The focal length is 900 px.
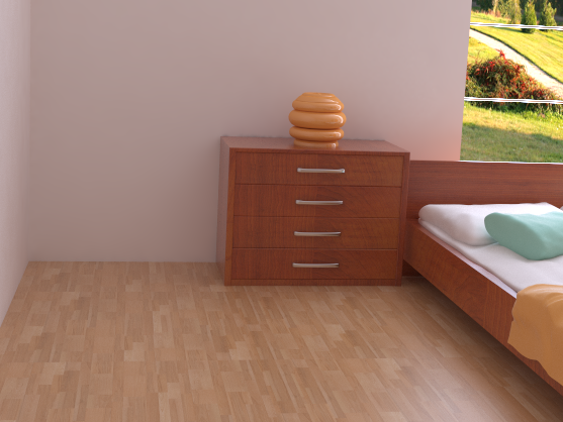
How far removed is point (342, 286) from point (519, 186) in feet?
3.28

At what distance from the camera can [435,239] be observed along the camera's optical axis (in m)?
3.83

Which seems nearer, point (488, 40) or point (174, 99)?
point (174, 99)

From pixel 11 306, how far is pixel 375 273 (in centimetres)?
159

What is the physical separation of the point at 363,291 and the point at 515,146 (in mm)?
3155

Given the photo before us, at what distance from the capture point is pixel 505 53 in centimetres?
658

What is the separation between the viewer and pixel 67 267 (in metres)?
4.17

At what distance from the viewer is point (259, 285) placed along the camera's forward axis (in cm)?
402

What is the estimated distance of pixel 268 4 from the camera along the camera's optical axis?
13.7ft

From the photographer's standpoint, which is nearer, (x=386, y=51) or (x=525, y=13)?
(x=386, y=51)

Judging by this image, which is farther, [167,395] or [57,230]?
[57,230]

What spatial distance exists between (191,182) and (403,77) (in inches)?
45.4

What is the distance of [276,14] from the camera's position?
4.20m

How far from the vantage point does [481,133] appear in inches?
263

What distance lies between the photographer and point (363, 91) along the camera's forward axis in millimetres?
4338

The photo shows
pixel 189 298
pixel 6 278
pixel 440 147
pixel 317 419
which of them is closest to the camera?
pixel 317 419

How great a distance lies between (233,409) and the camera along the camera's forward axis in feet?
8.92

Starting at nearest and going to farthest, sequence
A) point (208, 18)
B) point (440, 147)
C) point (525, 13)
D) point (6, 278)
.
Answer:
1. point (6, 278)
2. point (208, 18)
3. point (440, 147)
4. point (525, 13)

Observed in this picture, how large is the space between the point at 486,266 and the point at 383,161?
82 centimetres

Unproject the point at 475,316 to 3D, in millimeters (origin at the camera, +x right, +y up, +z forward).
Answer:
(722, -391, 3370)

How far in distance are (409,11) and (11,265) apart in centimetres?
219

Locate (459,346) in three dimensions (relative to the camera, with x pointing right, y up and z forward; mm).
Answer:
(660, -503, 3366)

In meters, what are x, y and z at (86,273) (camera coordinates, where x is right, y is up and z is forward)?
(-0.89, -0.28, 4.09)
